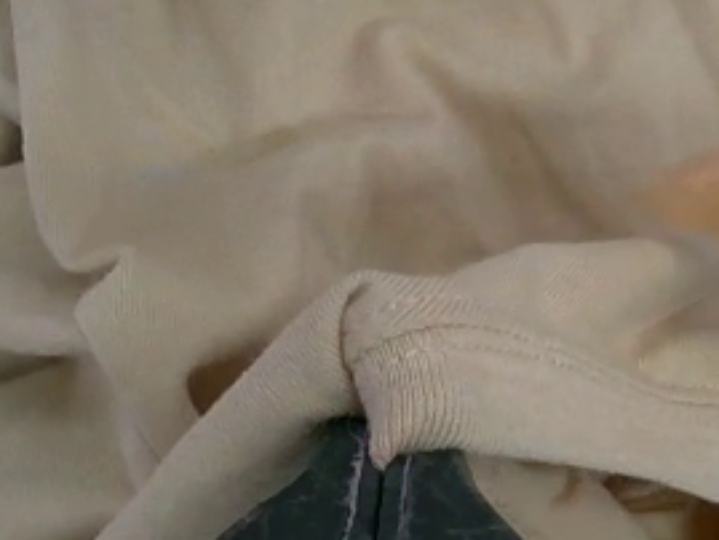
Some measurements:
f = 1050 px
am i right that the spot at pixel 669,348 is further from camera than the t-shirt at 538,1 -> nope
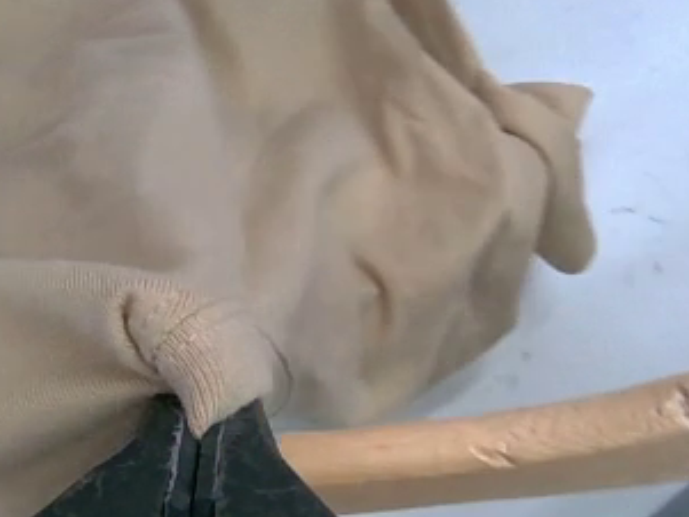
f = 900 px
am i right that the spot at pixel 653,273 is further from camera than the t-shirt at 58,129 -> yep
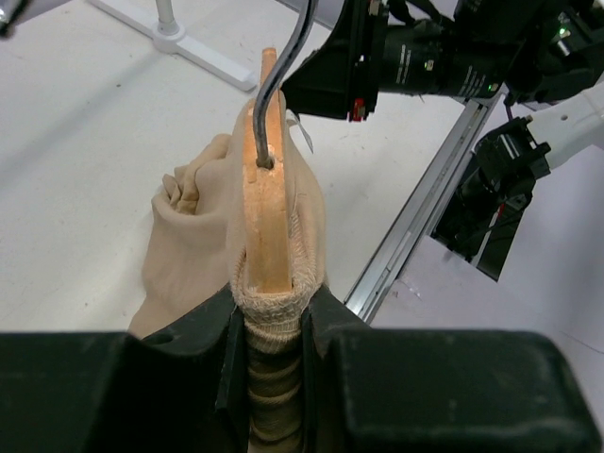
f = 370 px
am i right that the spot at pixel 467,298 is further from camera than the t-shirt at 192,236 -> yep
